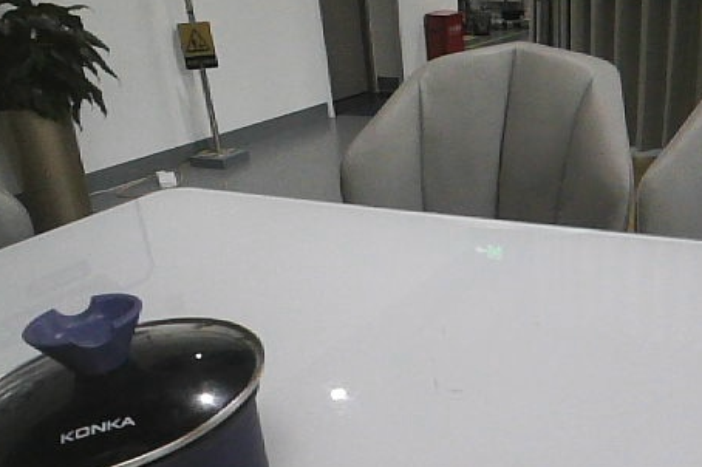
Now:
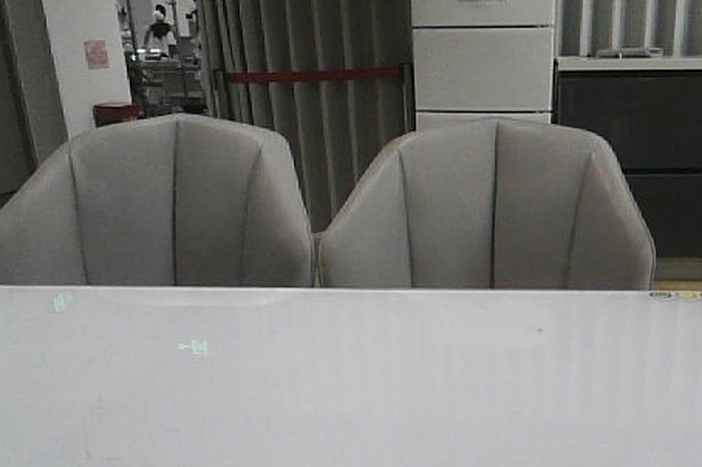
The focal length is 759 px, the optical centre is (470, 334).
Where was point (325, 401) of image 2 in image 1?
[645, 360]
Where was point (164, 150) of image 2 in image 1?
[501, 80]
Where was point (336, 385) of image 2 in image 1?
[656, 344]
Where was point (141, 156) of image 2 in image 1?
[479, 86]
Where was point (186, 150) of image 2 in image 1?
[520, 80]
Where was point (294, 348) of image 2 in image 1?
[614, 298]
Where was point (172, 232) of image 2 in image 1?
[499, 160]
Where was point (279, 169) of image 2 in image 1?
[607, 102]
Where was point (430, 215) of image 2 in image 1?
out of view
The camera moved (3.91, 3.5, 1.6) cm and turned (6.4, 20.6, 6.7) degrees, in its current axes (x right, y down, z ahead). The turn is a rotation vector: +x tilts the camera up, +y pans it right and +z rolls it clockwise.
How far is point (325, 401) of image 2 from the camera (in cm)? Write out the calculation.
In image 1: (645, 360)
Lens distortion: small
Corrected for the turn = (645, 360) rotated by (-6.4, -20.6, -6.7) degrees = (376, 441)
Parallax in x = 376 − 325 = 51 px
Pixels from centre = 376 − 470 = -94 px
Depth = (focal length × move right − pixels from centre × move ahead) ÷ parallax = (759 × 3.91 − (-94) × 1.6) ÷ 51 = (2967.69 − (-150.4)) ÷ 51 = 3118.09 ÷ 51 = 61.1 cm
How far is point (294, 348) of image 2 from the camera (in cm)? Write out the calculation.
In image 1: (614, 298)
Lens distortion: small
Corrected for the turn = (614, 298) rotated by (-6.4, -20.6, -6.7) degrees = (338, 383)
Parallax in x = 338 − 294 = 44 px
Pixels from centre = 338 − 470 = -132 px
Depth = (focal length × move right − pixels from centre × move ahead) ÷ parallax = (759 × 3.91 − (-132) × 1.6) ÷ 44 = (2967.69 − (-211.2)) ÷ 44 = 3178.89 ÷ 44 = 72.2 cm
